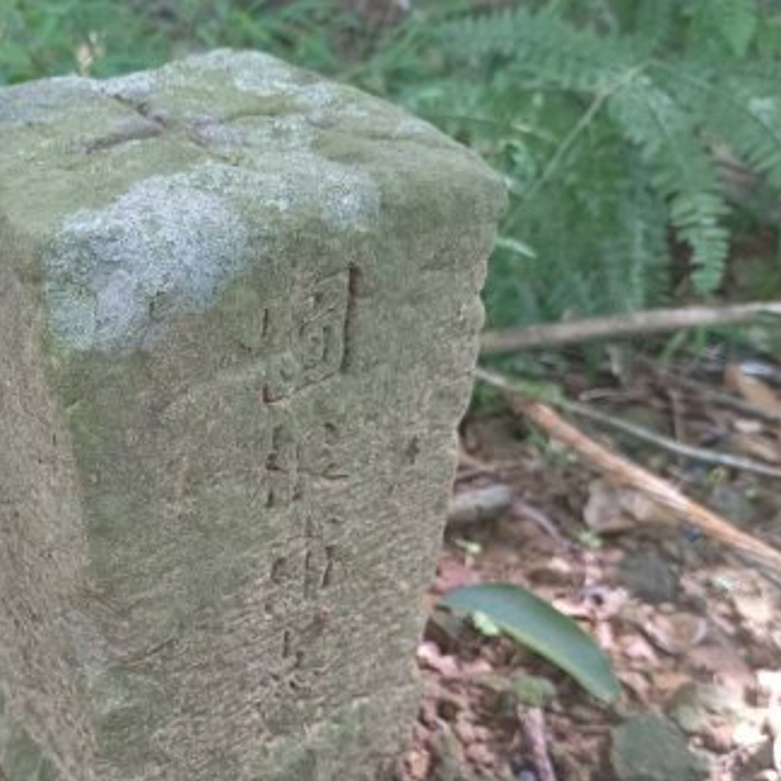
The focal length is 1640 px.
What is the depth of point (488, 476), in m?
0.97
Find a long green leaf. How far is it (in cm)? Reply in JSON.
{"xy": [541, 632], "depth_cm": 83.9}
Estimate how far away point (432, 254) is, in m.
0.62
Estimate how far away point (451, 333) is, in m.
0.64
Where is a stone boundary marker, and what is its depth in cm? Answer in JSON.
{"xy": [191, 435], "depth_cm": 59.4}
